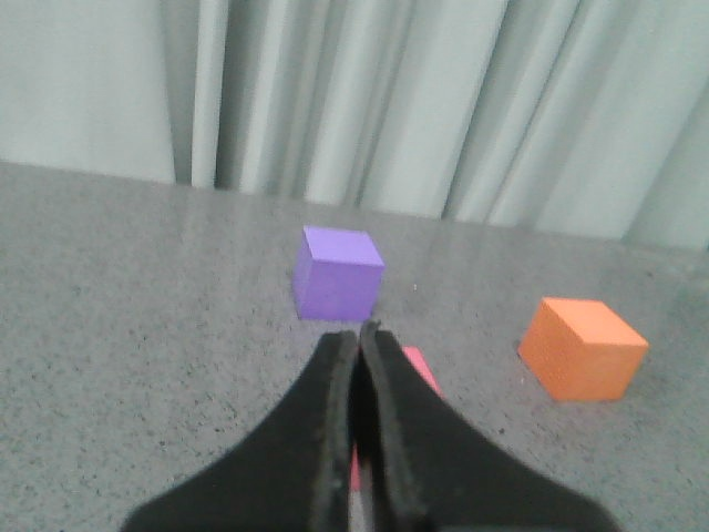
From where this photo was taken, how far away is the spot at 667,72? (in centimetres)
roughly 72 cm
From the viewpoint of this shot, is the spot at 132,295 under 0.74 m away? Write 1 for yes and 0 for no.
1
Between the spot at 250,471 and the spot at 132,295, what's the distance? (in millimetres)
roughly 398 mm
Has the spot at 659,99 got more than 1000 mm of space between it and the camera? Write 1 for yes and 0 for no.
0
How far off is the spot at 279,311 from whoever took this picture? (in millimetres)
roughly 451 mm
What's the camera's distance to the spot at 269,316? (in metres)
roughly 0.44 m
